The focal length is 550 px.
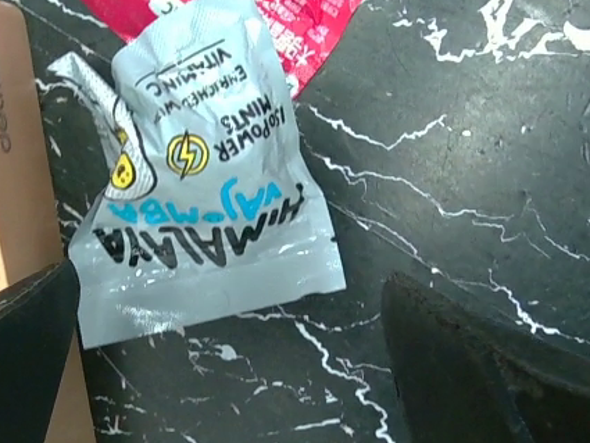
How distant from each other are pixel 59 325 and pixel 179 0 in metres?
0.102

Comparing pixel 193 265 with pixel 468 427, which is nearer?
pixel 468 427

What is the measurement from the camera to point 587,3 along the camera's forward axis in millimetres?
175

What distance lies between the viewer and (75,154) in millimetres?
183

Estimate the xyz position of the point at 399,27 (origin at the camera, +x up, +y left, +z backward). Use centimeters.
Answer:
(6.2, -3.3, -17.5)

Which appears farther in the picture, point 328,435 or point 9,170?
point 328,435

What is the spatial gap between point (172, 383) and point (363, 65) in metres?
0.134

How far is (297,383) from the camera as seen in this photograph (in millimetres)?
205

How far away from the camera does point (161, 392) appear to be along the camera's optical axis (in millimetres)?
206

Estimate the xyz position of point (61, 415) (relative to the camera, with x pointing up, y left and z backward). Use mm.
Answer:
(-68, 81, -181)

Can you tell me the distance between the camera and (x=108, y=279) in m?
0.173

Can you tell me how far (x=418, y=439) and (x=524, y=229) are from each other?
97mm

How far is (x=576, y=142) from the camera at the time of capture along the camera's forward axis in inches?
7.30

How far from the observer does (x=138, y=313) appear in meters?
0.175

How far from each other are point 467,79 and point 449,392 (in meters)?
0.110

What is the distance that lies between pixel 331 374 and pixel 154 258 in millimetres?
79

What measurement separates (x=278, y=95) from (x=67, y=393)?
12.7 centimetres

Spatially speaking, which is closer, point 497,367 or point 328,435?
point 497,367

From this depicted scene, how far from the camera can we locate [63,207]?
188 mm

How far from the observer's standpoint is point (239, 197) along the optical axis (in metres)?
0.163

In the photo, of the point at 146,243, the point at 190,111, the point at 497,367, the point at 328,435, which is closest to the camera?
the point at 497,367

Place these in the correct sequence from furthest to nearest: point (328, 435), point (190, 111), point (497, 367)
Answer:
point (328, 435)
point (190, 111)
point (497, 367)

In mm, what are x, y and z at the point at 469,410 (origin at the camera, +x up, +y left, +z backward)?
(-32, -29, -96)
